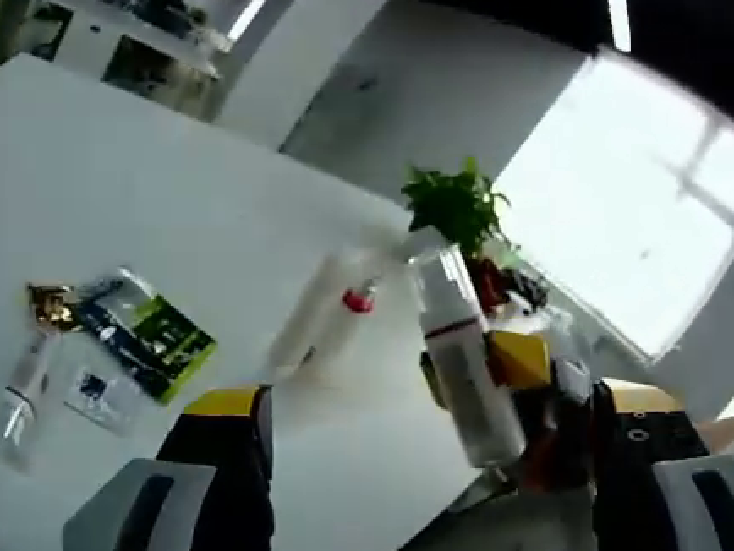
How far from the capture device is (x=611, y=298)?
6.219 feet

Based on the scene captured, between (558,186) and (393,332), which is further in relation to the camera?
(558,186)

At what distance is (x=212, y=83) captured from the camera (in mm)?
2511

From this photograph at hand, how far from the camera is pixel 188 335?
0.36m

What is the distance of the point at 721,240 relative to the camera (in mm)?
1393

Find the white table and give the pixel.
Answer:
[100,174]

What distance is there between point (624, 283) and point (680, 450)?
7.732 ft

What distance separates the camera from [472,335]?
0.564ft

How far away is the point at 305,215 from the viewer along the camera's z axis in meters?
0.89

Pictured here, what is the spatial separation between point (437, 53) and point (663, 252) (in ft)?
8.16

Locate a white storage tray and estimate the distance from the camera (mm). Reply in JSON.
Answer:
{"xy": [328, 313], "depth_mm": 378}

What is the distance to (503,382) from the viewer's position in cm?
16.7

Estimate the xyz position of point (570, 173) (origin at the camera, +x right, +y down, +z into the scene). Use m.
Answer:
(1.380, -0.683, 2.082)

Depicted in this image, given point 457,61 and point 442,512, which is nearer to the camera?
point 442,512

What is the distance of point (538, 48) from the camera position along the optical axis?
219.0 centimetres

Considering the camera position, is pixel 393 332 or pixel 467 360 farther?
pixel 393 332

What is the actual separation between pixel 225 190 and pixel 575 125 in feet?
7.79

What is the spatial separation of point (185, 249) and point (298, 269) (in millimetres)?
224

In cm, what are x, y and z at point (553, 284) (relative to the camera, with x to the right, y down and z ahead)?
(120.0, 8.2, 209.5)

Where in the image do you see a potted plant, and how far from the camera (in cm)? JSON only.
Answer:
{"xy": [459, 205], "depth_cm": 104.4}

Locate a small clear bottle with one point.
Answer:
[19,403]
